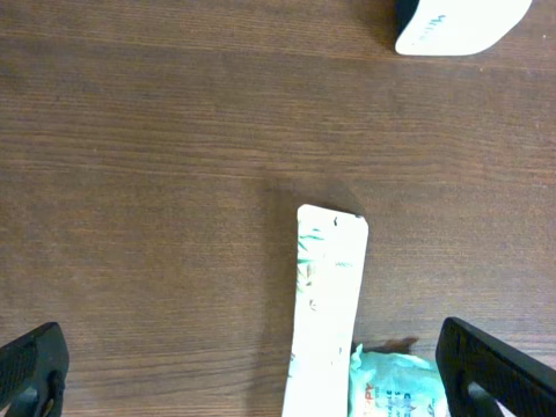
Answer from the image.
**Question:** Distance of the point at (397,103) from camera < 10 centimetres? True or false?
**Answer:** False

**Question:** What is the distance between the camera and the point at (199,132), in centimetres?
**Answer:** 29.8 centimetres

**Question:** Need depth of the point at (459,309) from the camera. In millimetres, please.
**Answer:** 328 millimetres

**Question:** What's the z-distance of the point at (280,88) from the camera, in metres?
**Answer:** 0.313 metres

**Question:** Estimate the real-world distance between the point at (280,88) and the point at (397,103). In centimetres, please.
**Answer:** 10.3 centimetres

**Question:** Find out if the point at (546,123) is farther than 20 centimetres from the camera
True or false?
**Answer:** True

